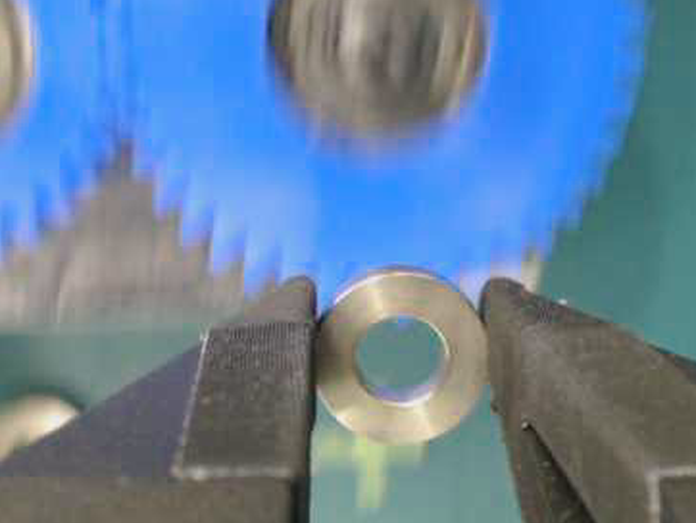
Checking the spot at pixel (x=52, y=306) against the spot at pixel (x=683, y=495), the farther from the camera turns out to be the spot at pixel (x=52, y=306).
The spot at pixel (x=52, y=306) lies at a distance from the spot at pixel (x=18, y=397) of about 3.3 cm.
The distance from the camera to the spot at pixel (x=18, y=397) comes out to 26.5 cm.
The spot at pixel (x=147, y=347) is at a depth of 26.6 cm.
